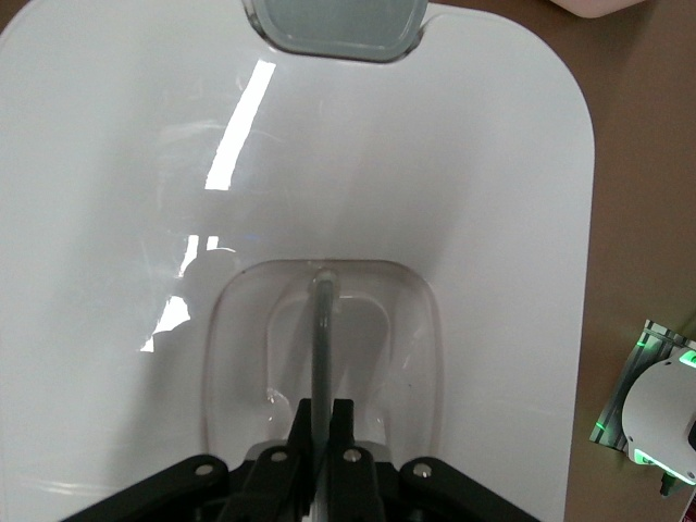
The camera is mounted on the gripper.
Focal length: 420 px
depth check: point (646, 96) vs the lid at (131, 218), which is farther point (646, 96)
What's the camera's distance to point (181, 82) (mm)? 161
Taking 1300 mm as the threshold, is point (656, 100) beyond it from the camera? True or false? false
